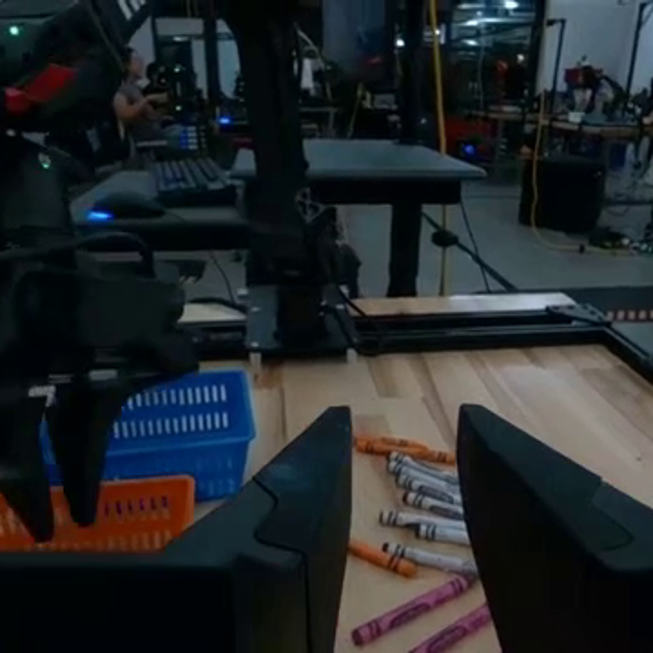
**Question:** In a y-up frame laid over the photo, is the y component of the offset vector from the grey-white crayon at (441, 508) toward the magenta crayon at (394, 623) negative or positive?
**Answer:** Negative

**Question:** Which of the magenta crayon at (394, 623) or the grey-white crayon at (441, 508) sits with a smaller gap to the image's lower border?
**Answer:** The magenta crayon

